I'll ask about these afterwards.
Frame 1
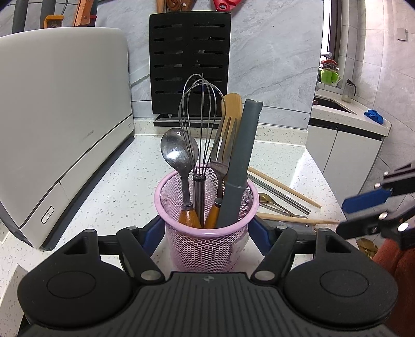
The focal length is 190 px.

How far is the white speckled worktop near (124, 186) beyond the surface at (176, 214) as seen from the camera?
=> Close to 13.5 cm.
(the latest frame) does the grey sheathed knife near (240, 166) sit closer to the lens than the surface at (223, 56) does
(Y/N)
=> Y
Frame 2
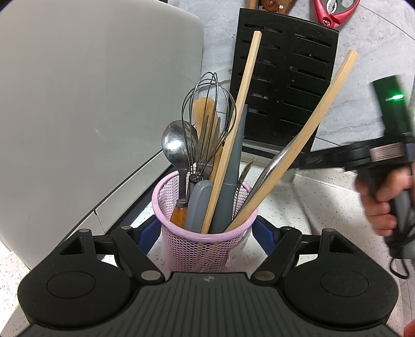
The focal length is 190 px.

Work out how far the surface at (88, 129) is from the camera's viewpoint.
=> About 13.7 cm from the camera.
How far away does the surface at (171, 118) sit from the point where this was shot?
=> 28.1 cm or so.
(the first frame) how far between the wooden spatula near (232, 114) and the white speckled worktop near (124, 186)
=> roughly 22.7 cm
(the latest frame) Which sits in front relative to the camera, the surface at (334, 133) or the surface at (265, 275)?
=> the surface at (265, 275)
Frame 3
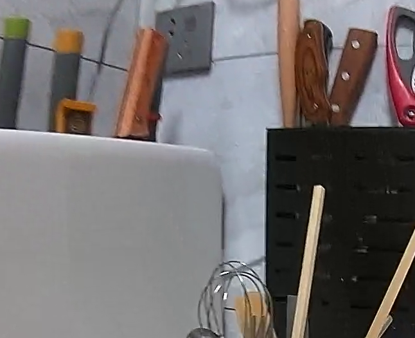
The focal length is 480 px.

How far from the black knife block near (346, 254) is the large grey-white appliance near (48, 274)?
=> Approximately 27.4 cm.
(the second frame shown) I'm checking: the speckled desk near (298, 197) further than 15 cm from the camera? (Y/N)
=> Y
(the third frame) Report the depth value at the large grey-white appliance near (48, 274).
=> 31.2 cm, roughly.
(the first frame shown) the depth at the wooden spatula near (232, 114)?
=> Depth: 16.9 cm.
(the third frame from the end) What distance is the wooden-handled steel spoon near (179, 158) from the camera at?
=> Its depth is about 15.5 cm.
